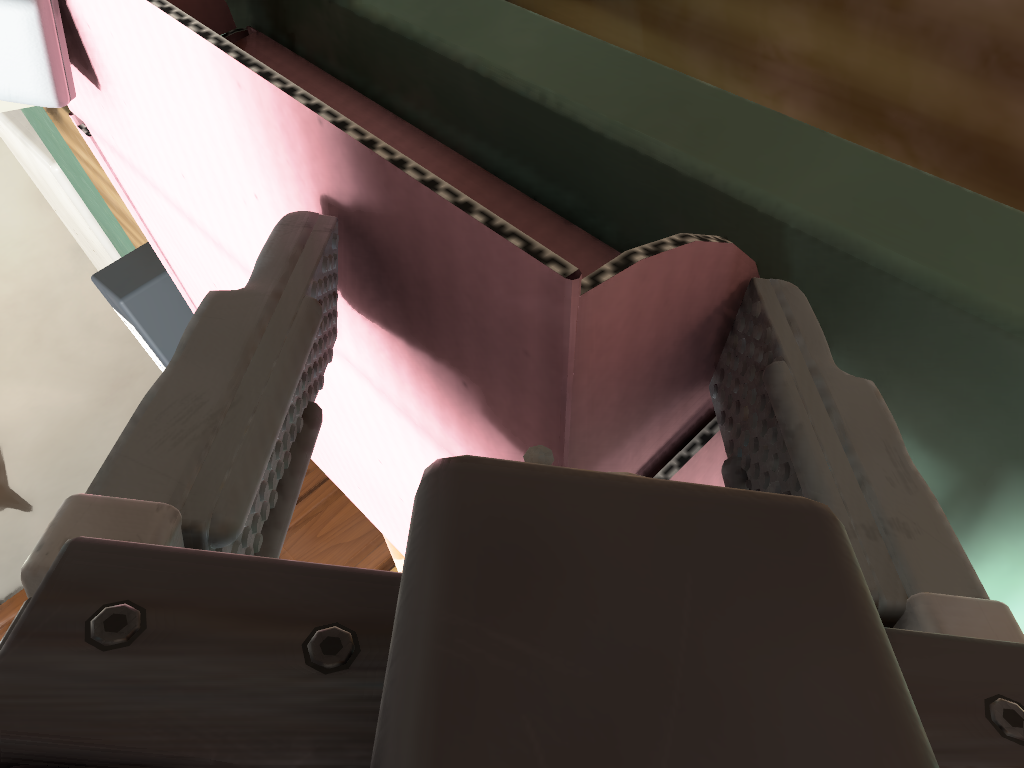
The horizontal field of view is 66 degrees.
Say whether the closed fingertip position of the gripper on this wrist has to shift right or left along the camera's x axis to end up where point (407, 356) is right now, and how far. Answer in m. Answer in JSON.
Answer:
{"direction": "left", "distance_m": 0.026}

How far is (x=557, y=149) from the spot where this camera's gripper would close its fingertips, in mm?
68

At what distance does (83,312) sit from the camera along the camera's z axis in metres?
2.248

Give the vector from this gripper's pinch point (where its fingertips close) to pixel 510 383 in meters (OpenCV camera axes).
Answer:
(-0.005, 0.015, -0.024)

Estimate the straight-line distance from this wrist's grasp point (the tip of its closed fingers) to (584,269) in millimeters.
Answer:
56

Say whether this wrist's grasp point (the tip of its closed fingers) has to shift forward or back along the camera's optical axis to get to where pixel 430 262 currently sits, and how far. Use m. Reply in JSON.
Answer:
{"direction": "back", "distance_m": 0.026}

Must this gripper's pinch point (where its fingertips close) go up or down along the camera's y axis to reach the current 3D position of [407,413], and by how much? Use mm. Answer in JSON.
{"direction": "down", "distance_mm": 22}

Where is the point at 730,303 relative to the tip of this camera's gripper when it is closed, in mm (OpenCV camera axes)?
(37, 0, -5)

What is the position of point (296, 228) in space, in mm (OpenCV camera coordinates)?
(-38, -27, 139)

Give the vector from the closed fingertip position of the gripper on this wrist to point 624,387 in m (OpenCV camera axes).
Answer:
(0.014, 0.016, -0.021)

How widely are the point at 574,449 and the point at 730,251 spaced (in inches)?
1.73

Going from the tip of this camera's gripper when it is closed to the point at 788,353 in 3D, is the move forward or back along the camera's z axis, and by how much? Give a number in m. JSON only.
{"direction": "back", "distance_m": 0.025}

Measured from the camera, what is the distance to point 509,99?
0.209 meters

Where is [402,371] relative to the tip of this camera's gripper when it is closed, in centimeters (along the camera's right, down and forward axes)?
(-2.8, 1.3, 1.1)

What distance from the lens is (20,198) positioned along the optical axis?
1973mm

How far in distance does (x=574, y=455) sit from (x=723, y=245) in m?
0.044

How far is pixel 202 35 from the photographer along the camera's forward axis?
6.02 inches

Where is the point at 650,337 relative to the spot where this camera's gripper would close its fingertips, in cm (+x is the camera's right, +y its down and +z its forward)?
(1.8, 0.7, -2.5)

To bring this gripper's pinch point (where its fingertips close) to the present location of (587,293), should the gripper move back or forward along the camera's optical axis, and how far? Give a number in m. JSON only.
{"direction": "back", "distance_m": 0.048}

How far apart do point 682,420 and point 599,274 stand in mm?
67
